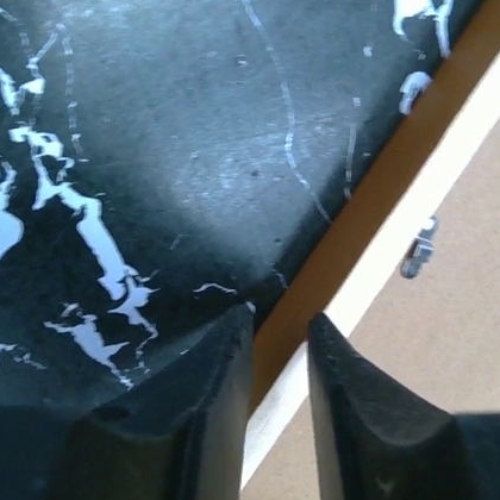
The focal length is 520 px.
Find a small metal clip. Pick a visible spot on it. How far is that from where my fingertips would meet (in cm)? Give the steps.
Where the fingertips would meet: at (276, 317), depth: about 14.9 cm
Small metal clip: at (422, 250), depth: about 17.7 cm
Ahead = object depth - fingertip depth = 17.7 - 14.9 = 2.8 cm
Right of the fingertips: about 5.0 cm
Down from the fingertips: about -2.0 cm
Straight-line distance = sqrt(ahead^2 + right^2 + down^2) = sqrt(2.8^2 + 5.0^2 + (-2.0)^2) = 6.1 cm
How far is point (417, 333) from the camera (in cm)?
19.7
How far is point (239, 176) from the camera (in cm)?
14.4
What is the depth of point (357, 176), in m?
0.164
